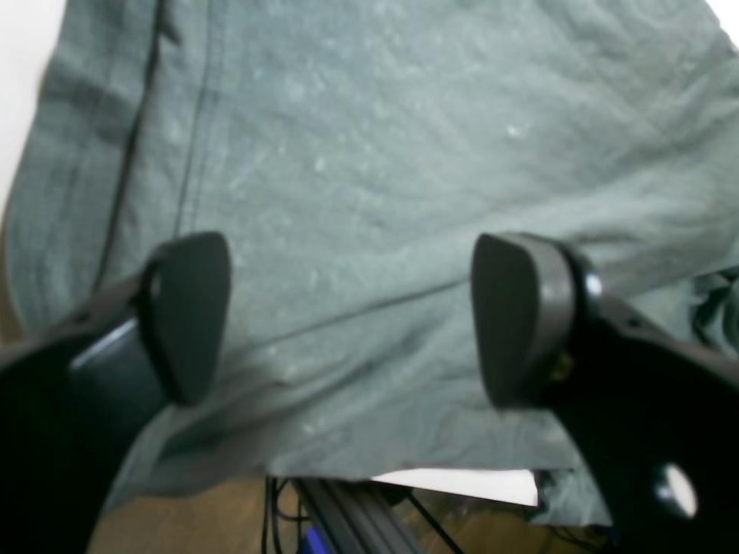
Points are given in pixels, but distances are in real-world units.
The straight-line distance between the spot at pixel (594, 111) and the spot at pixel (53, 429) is 31.1cm.
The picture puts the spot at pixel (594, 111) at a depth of 27.0cm.
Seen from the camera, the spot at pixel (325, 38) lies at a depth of 18.6cm.
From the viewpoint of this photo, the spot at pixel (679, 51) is 30.4cm away.
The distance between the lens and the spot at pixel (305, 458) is 22.2cm.
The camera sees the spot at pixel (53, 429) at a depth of 5.9cm.
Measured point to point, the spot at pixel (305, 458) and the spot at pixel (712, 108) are 40.2cm apart.
